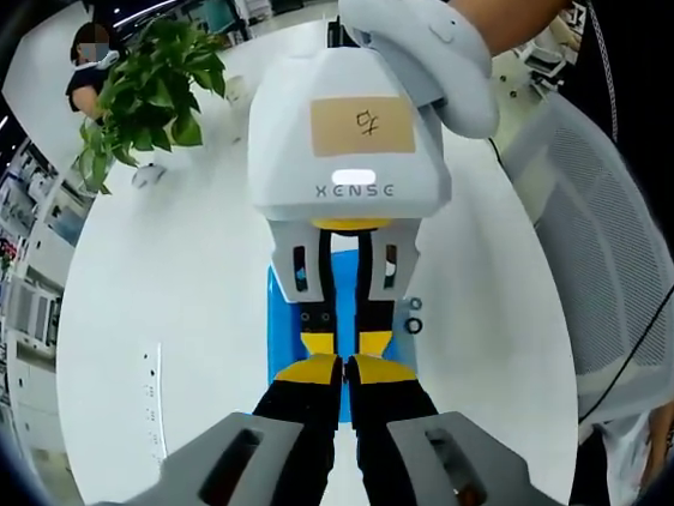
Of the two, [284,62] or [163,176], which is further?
[163,176]

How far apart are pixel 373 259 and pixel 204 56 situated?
18.27 inches

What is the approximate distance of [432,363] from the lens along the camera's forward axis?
24.1cm

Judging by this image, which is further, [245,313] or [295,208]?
[245,313]

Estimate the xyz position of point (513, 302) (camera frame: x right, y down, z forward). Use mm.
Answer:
(211, 63, 246)

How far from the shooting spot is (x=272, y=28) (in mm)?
3197

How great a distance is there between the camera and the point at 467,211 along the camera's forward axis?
0.312 metres

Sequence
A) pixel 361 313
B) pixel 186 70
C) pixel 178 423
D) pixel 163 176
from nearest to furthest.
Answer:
pixel 361 313 → pixel 178 423 → pixel 186 70 → pixel 163 176

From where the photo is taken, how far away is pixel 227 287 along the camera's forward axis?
1.086 feet

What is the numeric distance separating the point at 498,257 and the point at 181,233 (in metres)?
0.504

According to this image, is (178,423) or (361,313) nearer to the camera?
(361,313)

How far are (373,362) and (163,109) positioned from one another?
50.9 cm

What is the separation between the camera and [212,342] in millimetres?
298

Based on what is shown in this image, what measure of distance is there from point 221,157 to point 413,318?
0.477 metres

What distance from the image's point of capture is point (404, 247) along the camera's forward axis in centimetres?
13.5

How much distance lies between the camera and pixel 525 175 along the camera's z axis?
0.313 metres

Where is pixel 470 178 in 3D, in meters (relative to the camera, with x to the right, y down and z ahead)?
(0.203, -0.112, 0.334)

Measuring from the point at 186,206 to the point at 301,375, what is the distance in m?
0.461

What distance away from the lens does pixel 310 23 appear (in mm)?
984

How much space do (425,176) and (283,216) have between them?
0.124ft

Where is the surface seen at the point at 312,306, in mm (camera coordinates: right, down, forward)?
(-15, 32, 148)

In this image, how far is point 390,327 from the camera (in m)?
0.151

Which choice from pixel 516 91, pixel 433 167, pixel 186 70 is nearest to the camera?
pixel 433 167
